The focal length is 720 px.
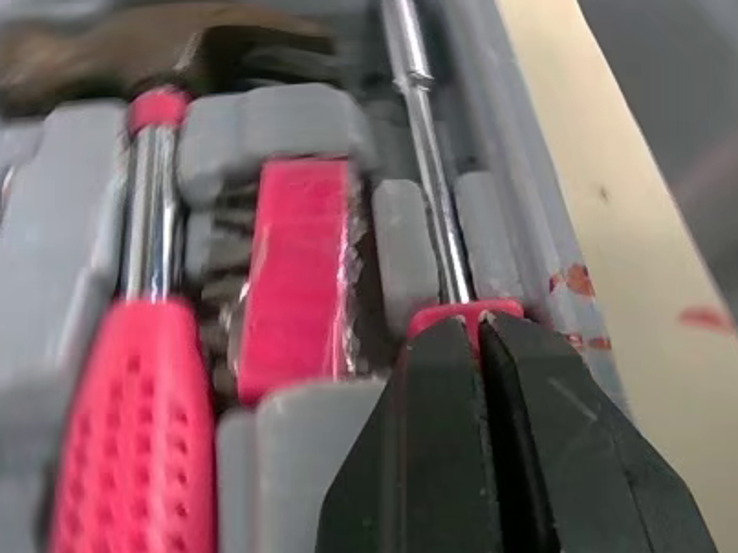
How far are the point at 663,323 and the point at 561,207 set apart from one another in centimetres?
3.0

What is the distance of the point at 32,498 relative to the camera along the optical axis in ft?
0.35

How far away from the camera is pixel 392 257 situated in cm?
12.0

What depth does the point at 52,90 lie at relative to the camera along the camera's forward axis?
150 millimetres

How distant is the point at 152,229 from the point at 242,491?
0.171 ft

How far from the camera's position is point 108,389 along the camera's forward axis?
4.15 inches

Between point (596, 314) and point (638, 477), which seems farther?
point (596, 314)

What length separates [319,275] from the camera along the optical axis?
4.54 inches

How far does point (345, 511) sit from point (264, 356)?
0.05m

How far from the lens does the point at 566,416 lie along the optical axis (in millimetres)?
69

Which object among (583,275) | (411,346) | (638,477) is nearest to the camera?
(638,477)

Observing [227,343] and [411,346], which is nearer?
[411,346]

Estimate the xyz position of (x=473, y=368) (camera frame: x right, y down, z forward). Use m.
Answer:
(0.012, 0.010, 0.079)

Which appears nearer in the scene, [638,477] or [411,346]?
[638,477]

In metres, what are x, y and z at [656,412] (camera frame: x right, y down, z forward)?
(0.049, 0.023, 0.118)

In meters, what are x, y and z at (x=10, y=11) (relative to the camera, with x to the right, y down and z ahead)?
(-0.077, -0.057, 0.157)

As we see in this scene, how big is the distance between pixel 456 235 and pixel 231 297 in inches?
1.53

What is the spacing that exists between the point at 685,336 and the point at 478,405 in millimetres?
71

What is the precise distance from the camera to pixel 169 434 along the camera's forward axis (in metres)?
0.10

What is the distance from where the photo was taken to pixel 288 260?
0.382 feet

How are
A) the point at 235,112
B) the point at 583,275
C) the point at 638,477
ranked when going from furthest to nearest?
1. the point at 235,112
2. the point at 583,275
3. the point at 638,477

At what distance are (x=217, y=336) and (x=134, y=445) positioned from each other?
2.2 centimetres

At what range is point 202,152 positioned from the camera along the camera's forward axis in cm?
13.4
